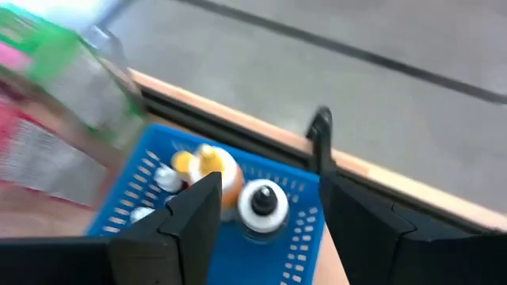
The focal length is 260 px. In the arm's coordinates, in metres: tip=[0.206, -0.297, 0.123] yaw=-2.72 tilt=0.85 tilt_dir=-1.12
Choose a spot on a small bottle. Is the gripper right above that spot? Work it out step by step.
Small bottle: at (263, 203)
Where the gripper would land: (271, 216)
Gap right in the picture ~ -0.004 m
Gap up in the picture ~ 0.007 m
Picture right, in the arm's axes = (cos(yaw), sin(yaw)) = (cos(-2.72), sin(-2.72)) = (-0.912, -0.409)
Picture up, in the arm's axes = (-sin(yaw), cos(yaw)) = (0.409, -0.912)
Move = gap right * picture right + gap up * picture up = -0.004 * (-0.912, -0.409) + 0.007 * (0.409, -0.912) = (0.007, -0.005) m
Goal = tip + move = (0.206, -0.297) + (0.007, -0.005) = (0.213, -0.302) m
Distance to move = sqrt(0.007**2 + (-0.005)**2) = 0.009 m
Lined up (within 0.02 m)? 0.009 < 0.02, so yes
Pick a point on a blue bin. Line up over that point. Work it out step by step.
Blue bin: at (275, 264)
Where the gripper would land: (271, 216)
Gap right in the picture ~ 0.006 m
Gap up in the picture ~ -0.023 m
Picture right, in the arm's axes = (cos(yaw), sin(yaw)) = (cos(-2.72), sin(-2.72)) = (-0.912, -0.409)
Picture up, in the arm's axes = (-sin(yaw), cos(yaw)) = (0.409, -0.912)
Move = gap right * picture right + gap up * picture up = 0.006 * (-0.912, -0.409) + (-0.023) * (0.409, -0.912) = (-0.015, 0.019) m
Goal = tip + move = (0.206, -0.297) + (-0.015, 0.019) = (0.191, -0.278) m
Distance to move = sqrt((-0.015)**2 + 0.019**2) = 0.024 m
Already lined up (within 0.02 m)? 0.024 >= 0.02, so no
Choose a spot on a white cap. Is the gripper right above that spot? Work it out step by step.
White cap: at (168, 180)
Where the gripper would land: (271, 216)
Gap right in the picture ~ -0.080 m
Gap up in the picture ~ 0.035 m
Picture right, in the arm's axes = (cos(yaw), sin(yaw)) = (cos(-2.72), sin(-2.72)) = (-0.912, -0.409)
Picture up, in the arm's axes = (-sin(yaw), cos(yaw)) = (0.409, -0.912)
Move = gap right * picture right + gap up * picture up = -0.080 * (-0.912, -0.409) + 0.035 * (0.409, -0.912) = (0.087, 0.001) m
Goal = tip + move = (0.206, -0.297) + (0.087, 0.001) = (0.293, -0.296) m
Distance to move = sqrt(0.087**2 + 0.001**2) = 0.087 m
Lined up (within 0.02 m)? 0.087 >= 0.02, so no
